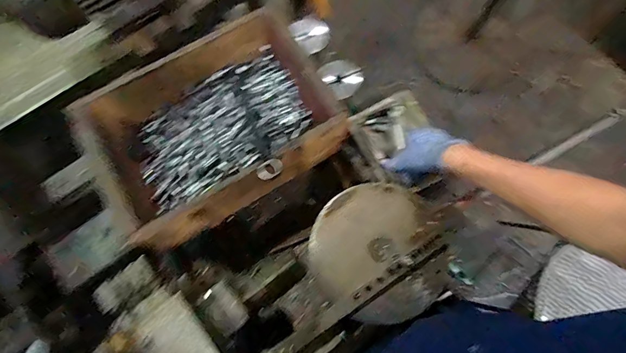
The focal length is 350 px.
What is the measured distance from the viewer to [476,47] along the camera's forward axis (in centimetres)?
137.3

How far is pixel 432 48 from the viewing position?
147.5 centimetres

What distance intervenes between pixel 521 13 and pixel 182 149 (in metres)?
1.432

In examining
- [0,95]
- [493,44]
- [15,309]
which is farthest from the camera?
[493,44]

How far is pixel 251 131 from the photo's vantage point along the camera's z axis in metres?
0.607

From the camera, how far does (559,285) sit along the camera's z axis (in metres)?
0.665

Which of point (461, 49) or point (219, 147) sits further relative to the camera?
point (461, 49)

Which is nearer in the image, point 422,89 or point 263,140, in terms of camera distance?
point 263,140

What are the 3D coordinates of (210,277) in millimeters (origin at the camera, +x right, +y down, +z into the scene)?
(-174, 171, 598)

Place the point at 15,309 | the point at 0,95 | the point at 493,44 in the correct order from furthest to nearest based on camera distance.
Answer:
the point at 493,44 → the point at 0,95 → the point at 15,309

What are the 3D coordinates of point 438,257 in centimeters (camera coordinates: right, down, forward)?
(17.0, 11.0, 48.1)

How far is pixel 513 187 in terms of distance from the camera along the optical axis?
0.417m

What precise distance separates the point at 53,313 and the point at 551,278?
2.865 ft

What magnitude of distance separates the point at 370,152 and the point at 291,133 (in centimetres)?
14.6

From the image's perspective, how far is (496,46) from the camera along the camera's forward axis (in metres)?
1.444

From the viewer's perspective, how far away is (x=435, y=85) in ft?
4.977

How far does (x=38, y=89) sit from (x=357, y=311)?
77.2cm

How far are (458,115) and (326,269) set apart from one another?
4.319 ft

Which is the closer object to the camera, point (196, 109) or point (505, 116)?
point (196, 109)

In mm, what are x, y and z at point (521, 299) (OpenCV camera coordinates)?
(401, 237, 683)

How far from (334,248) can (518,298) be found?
1.429 ft

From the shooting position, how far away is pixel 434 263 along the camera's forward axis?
0.478 m

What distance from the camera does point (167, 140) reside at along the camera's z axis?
0.620 meters
